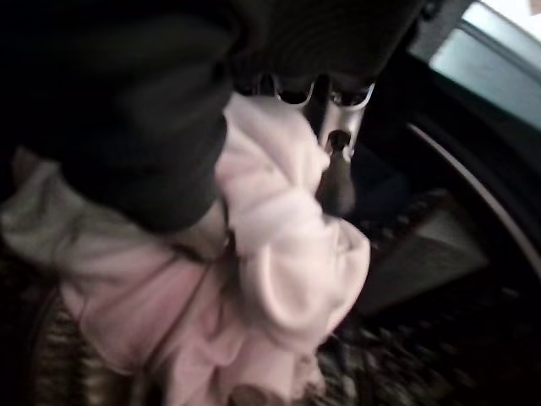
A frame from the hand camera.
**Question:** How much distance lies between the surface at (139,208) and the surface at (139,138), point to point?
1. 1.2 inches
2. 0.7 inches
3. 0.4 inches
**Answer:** 1. 1.2 inches

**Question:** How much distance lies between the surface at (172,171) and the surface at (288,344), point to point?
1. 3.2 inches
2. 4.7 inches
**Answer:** 1. 3.2 inches

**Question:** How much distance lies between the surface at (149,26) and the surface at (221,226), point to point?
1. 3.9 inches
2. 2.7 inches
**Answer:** 2. 2.7 inches

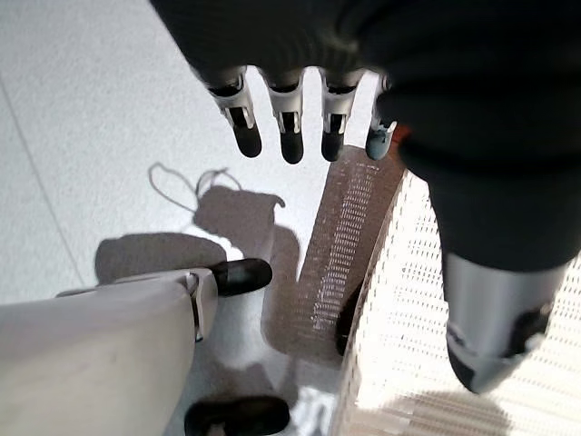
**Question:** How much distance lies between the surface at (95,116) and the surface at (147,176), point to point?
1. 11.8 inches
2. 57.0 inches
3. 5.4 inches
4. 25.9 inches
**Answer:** 3. 5.4 inches

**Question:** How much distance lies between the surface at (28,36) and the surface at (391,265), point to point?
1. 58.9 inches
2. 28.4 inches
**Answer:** 2. 28.4 inches

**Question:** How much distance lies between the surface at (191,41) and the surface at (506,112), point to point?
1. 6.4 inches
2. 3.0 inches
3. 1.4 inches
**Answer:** 2. 3.0 inches

